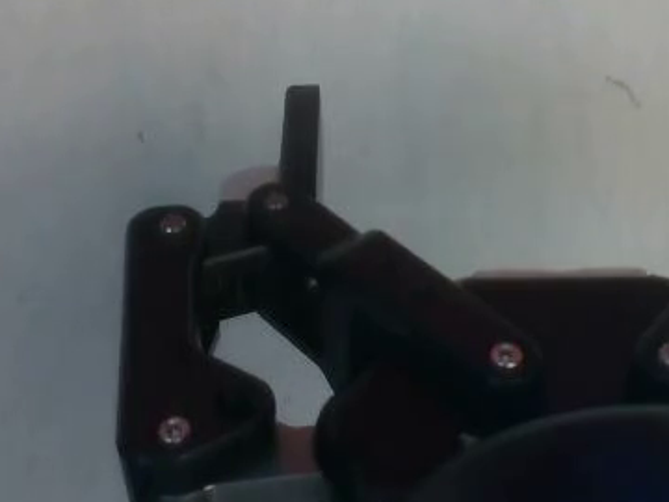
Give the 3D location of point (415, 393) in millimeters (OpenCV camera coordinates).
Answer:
(10, 18, 142)

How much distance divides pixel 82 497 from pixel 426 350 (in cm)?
28.5

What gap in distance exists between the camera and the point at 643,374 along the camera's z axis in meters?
0.13

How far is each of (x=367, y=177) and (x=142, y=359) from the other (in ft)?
0.68

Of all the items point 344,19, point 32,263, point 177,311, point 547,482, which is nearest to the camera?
point 547,482

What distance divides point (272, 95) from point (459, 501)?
0.748ft

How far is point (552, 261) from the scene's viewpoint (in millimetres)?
374

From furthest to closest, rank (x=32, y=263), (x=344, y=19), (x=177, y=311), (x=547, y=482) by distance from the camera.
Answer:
(x=32, y=263) → (x=344, y=19) → (x=177, y=311) → (x=547, y=482)

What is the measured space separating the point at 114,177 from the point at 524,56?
127mm

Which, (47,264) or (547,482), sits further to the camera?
(47,264)

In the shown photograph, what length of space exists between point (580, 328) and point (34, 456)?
11.04 inches

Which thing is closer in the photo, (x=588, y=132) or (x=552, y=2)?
(x=552, y=2)

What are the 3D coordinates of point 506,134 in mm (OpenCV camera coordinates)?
(53, -36, 348)

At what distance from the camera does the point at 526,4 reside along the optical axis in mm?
327

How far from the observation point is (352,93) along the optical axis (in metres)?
0.33

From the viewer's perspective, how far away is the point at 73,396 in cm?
37.5

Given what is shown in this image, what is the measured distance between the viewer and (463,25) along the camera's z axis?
328 millimetres

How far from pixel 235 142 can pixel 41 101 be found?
0.06 m

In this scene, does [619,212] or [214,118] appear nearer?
[214,118]

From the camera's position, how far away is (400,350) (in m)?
0.14

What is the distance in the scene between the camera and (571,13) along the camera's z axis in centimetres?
33.0

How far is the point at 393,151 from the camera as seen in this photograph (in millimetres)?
345

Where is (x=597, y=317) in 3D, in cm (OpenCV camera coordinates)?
(3.5, 0.9, 14.8)
